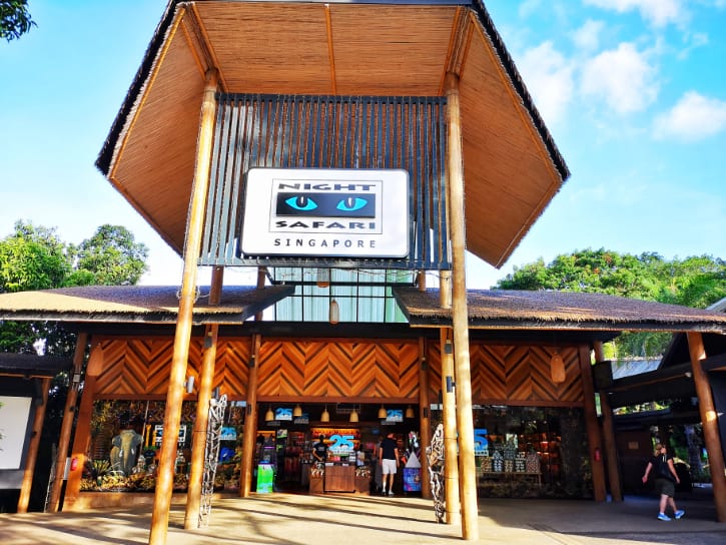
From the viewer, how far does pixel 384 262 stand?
7070 mm

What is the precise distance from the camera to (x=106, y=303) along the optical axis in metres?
8.39

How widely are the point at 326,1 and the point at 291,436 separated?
1102cm

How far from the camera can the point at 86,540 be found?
6.21 metres

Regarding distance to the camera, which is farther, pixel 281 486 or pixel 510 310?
pixel 281 486

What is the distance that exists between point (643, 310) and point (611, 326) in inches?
61.0

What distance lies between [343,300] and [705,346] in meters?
11.7

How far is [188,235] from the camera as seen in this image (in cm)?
718

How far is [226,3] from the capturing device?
681 cm

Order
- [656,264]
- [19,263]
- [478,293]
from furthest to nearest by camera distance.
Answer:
[656,264] > [19,263] > [478,293]

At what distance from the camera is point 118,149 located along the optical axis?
745 cm

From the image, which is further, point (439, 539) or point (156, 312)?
point (156, 312)

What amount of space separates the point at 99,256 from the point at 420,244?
53.8 ft

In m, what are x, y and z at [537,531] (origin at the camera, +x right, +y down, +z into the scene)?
(2.48, 3.69, 7.07)

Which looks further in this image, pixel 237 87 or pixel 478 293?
pixel 478 293

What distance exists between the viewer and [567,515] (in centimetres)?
860

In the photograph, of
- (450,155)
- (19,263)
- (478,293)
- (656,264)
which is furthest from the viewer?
(656,264)

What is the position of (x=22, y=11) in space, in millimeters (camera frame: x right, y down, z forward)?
(-4466, -3421, 6516)

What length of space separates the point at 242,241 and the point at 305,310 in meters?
12.2

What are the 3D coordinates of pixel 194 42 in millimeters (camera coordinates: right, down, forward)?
(-2458, -3358, 7258)

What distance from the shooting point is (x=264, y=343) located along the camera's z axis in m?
11.5

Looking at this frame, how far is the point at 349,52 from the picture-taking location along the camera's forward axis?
25.1 ft

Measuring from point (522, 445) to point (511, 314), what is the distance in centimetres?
519
